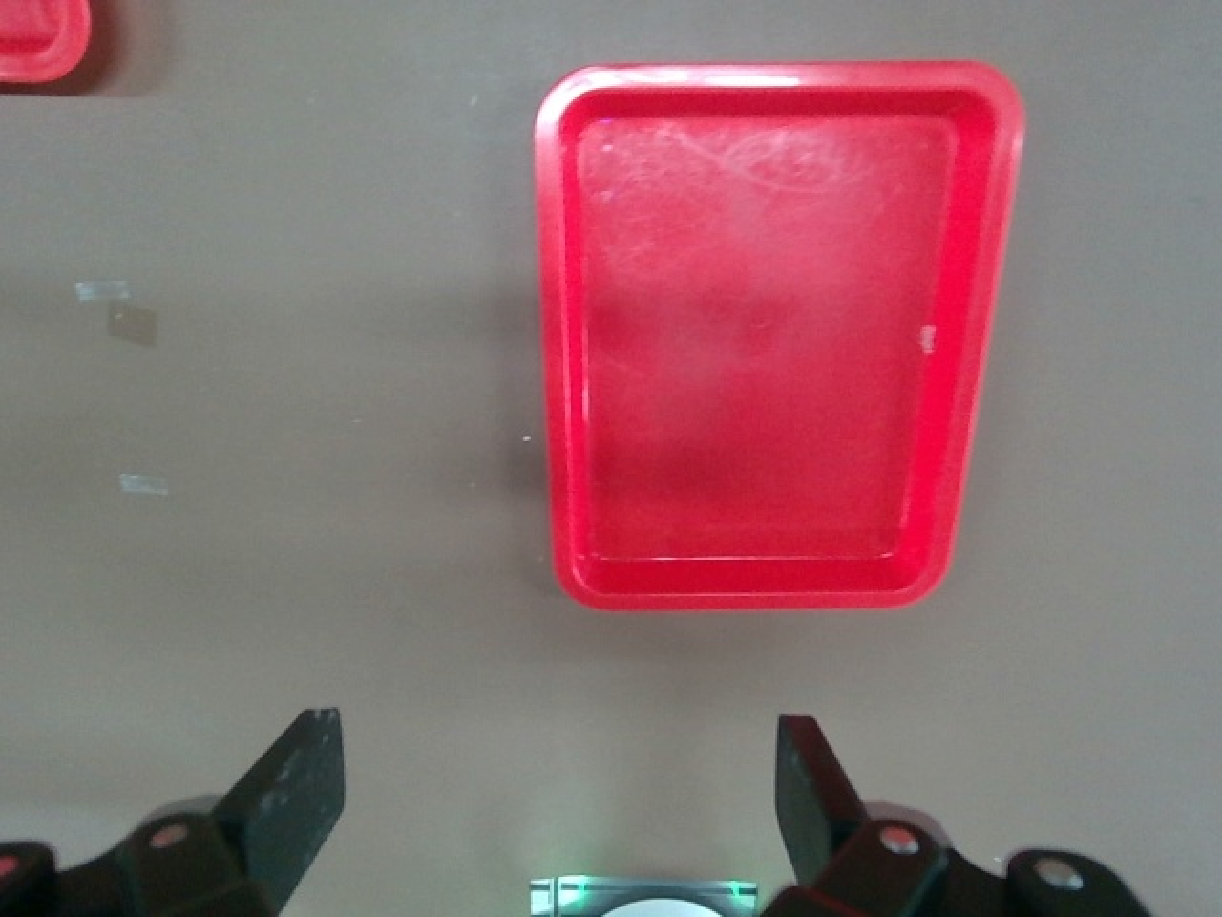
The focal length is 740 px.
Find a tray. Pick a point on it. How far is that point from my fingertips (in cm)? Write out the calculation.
Where the fingertips would meet: pixel (567, 730), depth ≈ 16.4 cm
Tray: pixel (770, 237), depth ≈ 44.0 cm
Ahead = object depth − fingertip depth = 44.0 − 16.4 = 27.6 cm
Right of the fingertips ≈ 10.3 cm
Down from the fingertips ≈ -19.3 cm
Straight-line distance = √(ahead² + right² + down²) = √(27.6² + 10.3² + (-19.3)²) = 35.2 cm
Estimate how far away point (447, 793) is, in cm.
60.0
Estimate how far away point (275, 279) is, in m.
0.453
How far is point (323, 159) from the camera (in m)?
0.428
